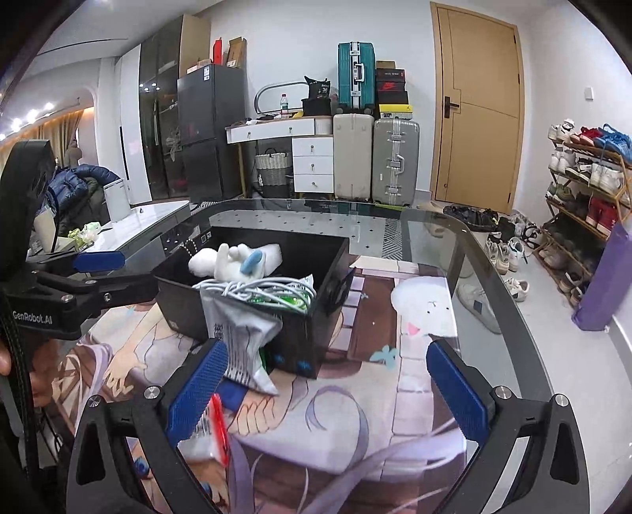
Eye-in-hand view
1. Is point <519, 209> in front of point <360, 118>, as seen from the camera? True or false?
false
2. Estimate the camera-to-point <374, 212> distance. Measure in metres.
About 0.59 m from the camera.
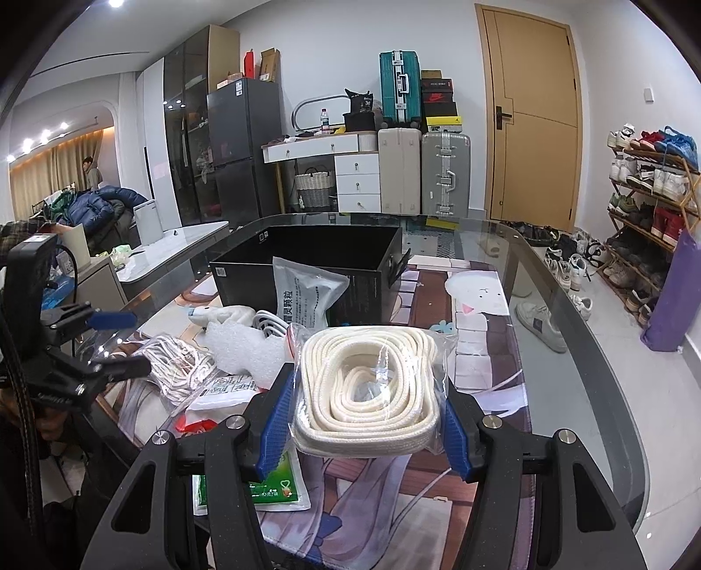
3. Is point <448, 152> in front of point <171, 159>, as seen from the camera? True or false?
true
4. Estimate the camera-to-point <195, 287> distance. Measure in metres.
About 0.36 m from the camera.
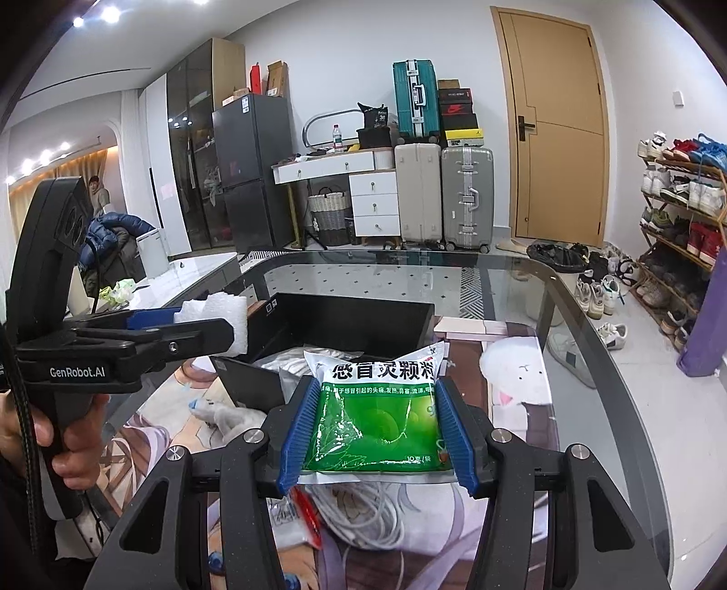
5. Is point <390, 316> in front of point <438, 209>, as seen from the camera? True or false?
true
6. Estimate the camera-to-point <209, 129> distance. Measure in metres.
About 1.83 m from the camera.
